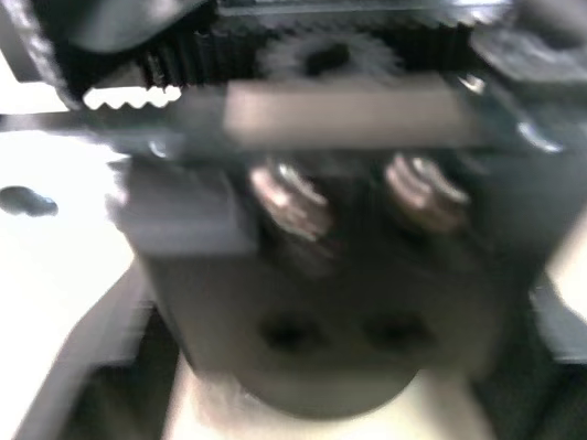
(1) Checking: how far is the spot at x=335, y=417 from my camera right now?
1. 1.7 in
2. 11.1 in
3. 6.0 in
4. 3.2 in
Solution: 4.
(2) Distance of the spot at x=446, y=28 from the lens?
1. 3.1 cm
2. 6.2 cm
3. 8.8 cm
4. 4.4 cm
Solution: 2.
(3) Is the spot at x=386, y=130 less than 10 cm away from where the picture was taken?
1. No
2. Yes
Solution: 2.
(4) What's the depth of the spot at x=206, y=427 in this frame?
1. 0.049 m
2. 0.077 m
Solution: 2.
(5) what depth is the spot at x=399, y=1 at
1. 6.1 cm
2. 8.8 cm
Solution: 1.
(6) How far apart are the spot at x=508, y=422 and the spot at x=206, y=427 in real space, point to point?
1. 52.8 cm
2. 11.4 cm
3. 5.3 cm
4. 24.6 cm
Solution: 3.
